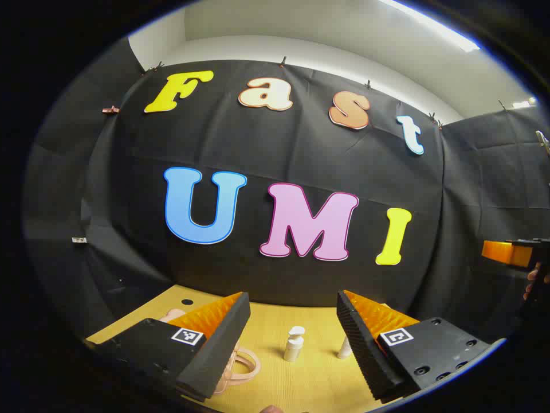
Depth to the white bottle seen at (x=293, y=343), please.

34.5 cm

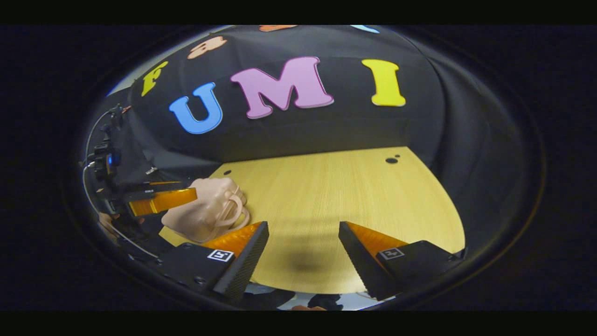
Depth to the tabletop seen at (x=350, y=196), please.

43.6 cm

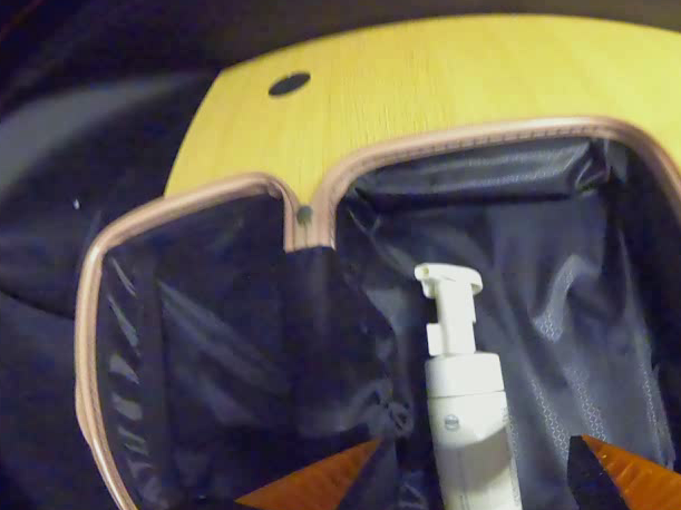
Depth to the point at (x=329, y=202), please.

21.6 cm

